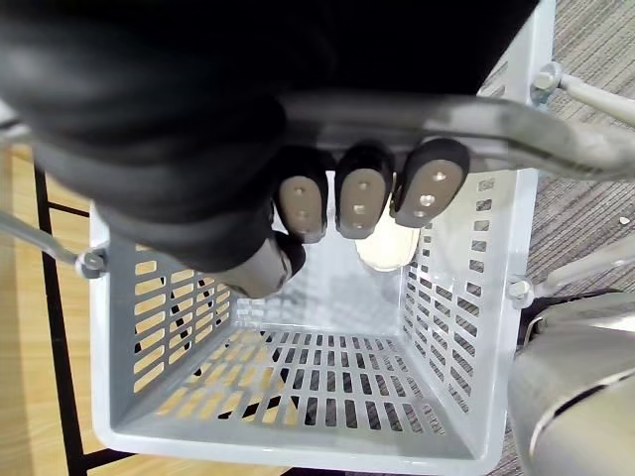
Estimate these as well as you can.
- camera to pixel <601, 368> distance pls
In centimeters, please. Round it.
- about 15 centimeters
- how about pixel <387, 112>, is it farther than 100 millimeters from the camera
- no
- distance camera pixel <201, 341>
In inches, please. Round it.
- about 12 inches
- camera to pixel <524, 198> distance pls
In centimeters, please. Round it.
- about 16 centimeters
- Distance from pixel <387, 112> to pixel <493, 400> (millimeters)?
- about 186 millimeters
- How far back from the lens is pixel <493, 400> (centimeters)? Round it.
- about 18 centimeters
